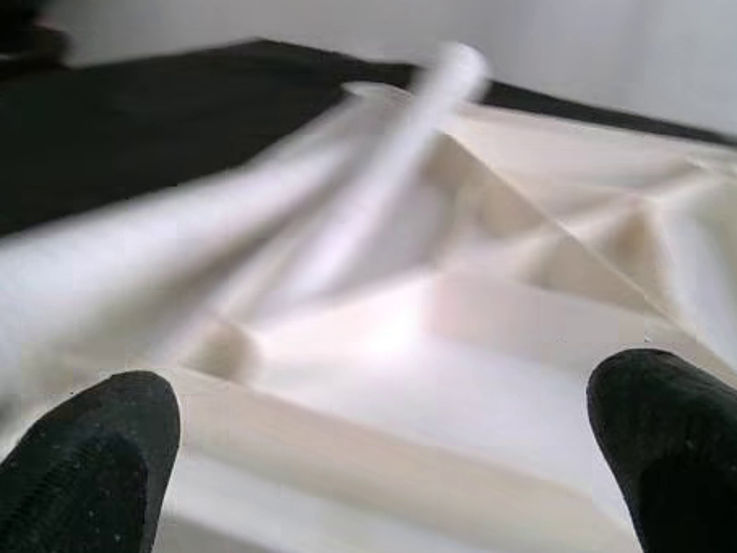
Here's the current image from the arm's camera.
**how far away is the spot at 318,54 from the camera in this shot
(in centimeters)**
86.9

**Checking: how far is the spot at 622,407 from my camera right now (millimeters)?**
93

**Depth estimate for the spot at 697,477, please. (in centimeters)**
7.7

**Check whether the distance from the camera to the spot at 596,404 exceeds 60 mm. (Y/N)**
Y

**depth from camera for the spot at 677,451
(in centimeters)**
8.0

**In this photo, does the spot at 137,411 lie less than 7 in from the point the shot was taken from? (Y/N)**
Y

